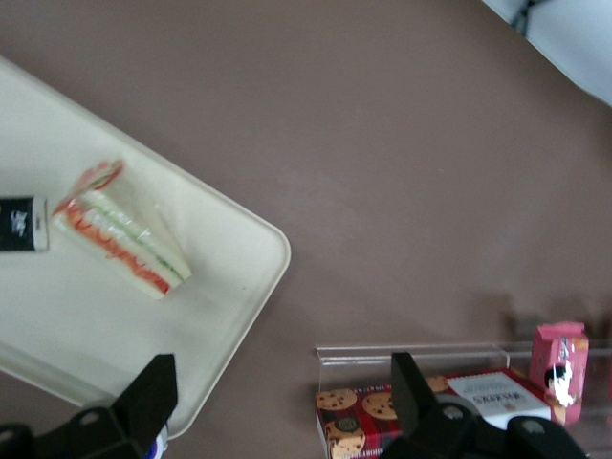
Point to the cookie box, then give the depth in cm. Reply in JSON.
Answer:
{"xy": [382, 413], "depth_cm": 36.0}

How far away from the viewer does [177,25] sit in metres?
0.394

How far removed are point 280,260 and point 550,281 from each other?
35.6cm

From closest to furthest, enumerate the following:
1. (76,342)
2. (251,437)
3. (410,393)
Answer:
(410,393) → (76,342) → (251,437)

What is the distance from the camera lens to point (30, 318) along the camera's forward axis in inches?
15.06

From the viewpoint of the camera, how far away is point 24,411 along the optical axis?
386 millimetres

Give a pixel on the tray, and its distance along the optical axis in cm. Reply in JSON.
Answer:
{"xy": [68, 325], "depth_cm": 38.9}

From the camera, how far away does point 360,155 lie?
1.417 feet

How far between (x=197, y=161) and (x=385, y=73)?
241 mm

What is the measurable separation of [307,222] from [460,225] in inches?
7.56

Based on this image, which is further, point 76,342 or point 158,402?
point 76,342

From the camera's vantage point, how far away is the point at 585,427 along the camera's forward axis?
492 mm

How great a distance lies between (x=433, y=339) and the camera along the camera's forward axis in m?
0.456

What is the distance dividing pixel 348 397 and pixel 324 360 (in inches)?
2.06

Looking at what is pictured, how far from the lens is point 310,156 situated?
0.423 m

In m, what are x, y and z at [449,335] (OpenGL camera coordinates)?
(0.175, -0.132, -0.459)

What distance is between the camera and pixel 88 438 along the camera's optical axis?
0.088 m

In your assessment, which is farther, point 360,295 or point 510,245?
point 510,245

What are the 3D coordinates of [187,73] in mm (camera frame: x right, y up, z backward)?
(-133, 170, -397)
